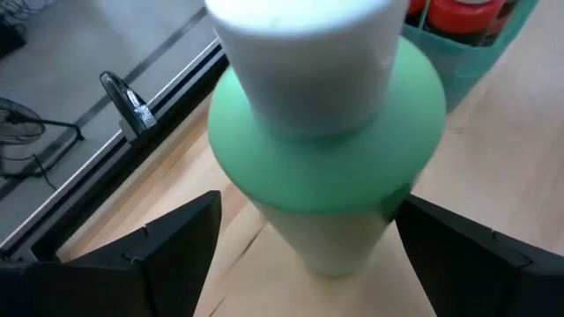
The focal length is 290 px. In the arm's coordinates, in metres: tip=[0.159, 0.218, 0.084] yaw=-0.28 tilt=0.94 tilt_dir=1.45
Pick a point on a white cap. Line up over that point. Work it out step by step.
White cap: at (310, 66)
Spot straight below the gripper: (310, 210)
Offset right in the image: about 0.011 m
Offset up in the image: about -0.008 m (measured parallel to the ground, though from here the point appears above the landing spot)
Image right, in the arm's axes = (cos(yaw), sin(yaw)) = (cos(-0.28), sin(-0.28)) = (0.961, -0.276)
Image up, in the arm's axes = (-sin(yaw), cos(yaw)) = (0.276, 0.961)
Move = offset right * image right + offset up * image up = 0.011 * (0.961, -0.276) + (-0.008) * (0.276, 0.961) = (0.008, -0.011) m
Target = tip + move = (0.159, 0.218) + (0.008, -0.011) = (0.167, 0.207) m
Length of the move = sqrt(0.008^2 + (-0.011)^2) = 0.014 m
Lined up before moving (within 0.02 m)? 0.014 < 0.02, so yes
